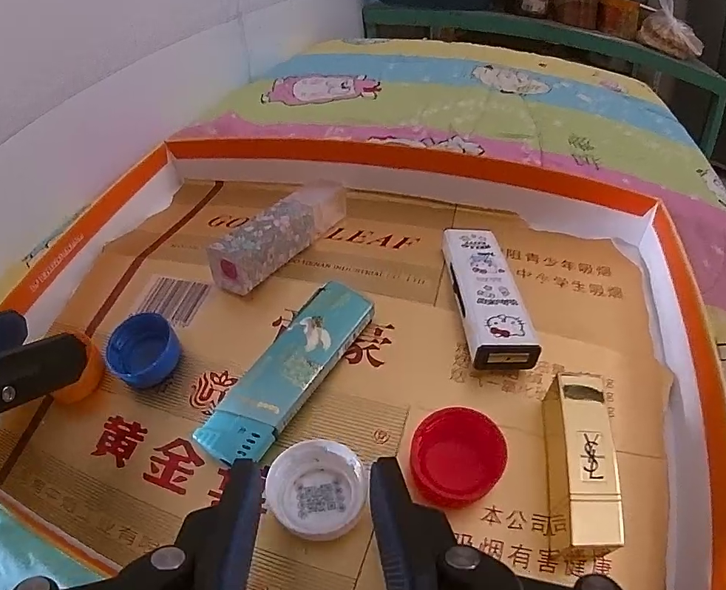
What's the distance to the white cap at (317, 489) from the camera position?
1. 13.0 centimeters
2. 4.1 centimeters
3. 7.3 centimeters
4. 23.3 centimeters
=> 1. 13.0 centimeters
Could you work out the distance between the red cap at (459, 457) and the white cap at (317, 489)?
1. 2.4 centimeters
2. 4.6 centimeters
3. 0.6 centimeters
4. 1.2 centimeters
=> 2. 4.6 centimeters
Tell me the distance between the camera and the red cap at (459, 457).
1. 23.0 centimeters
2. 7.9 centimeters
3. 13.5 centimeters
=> 3. 13.5 centimeters
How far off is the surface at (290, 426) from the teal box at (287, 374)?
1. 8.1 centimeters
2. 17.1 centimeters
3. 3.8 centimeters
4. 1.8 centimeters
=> 4. 1.8 centimeters
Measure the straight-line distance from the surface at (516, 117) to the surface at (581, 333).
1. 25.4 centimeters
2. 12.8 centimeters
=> 1. 25.4 centimeters
